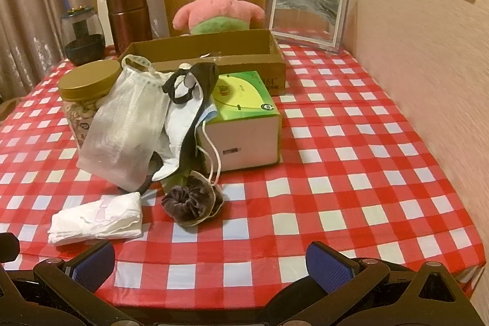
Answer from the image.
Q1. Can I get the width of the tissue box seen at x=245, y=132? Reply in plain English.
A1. I'd say 3.3 in.

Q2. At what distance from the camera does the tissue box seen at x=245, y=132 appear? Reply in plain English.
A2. That's 13.2 in.

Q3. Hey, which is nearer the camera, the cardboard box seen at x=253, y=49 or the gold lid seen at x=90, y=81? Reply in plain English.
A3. I'd say the gold lid.

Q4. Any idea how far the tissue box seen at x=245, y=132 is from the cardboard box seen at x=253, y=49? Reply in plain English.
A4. Somewhere around 16.0 in.

